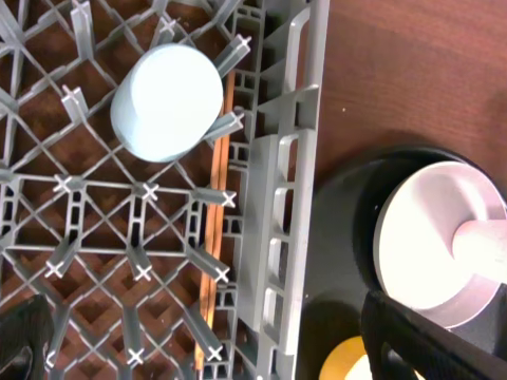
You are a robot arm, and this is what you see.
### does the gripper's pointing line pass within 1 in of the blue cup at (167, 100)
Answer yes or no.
no

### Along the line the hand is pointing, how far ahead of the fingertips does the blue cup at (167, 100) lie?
0.135 m

